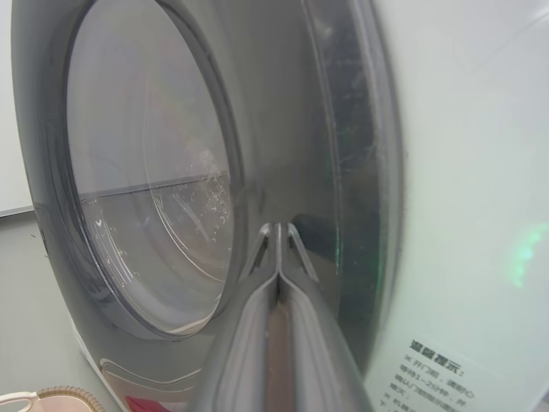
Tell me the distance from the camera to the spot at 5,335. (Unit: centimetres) Maybe 54.2 cm.
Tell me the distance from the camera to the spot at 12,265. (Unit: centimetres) I'd say 72.3 cm.
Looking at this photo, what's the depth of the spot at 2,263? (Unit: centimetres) I'd say 71.8 cm.
